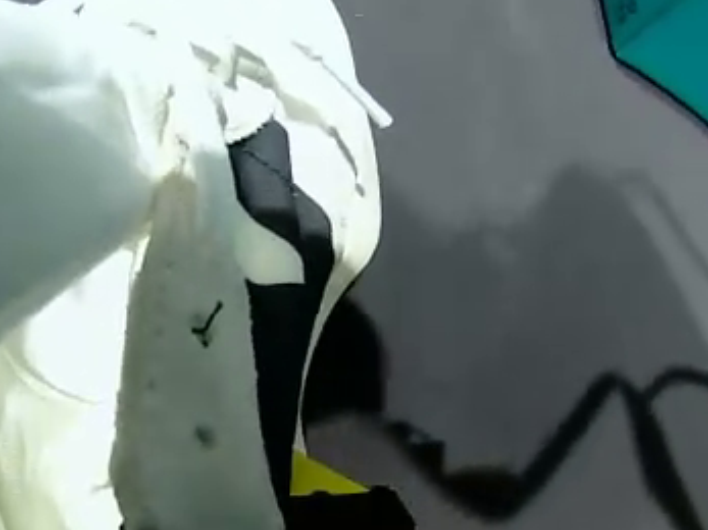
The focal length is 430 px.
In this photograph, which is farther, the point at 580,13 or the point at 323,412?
the point at 580,13

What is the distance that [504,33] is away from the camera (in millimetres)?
225

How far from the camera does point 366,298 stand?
7.71 inches

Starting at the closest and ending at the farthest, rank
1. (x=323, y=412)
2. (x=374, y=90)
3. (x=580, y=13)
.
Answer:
1. (x=323, y=412)
2. (x=374, y=90)
3. (x=580, y=13)

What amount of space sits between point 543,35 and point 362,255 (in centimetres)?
19.2

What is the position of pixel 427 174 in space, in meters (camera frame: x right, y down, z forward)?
(0.037, -0.044, 0.206)

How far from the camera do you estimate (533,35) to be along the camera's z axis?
0.748 feet

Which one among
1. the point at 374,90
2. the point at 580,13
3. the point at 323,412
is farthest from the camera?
the point at 580,13

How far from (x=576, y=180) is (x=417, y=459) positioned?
0.171 metres

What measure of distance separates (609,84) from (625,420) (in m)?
0.206

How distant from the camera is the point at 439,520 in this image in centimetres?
18.9

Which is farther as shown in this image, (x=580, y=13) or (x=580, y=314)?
(x=580, y=13)

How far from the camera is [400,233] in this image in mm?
201

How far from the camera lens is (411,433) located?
0.630 ft

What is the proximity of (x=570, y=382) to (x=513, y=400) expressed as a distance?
3.7 cm

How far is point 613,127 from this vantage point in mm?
228

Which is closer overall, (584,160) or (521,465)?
(521,465)

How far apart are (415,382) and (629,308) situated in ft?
0.458

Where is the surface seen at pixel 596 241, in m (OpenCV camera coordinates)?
(0.138, -0.015, 0.217)

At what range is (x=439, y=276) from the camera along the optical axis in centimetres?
20.1

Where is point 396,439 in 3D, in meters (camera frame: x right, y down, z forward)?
(0.022, 0.080, 0.191)

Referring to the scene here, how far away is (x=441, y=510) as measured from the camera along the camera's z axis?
0.623 ft

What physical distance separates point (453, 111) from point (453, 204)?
2.01 inches
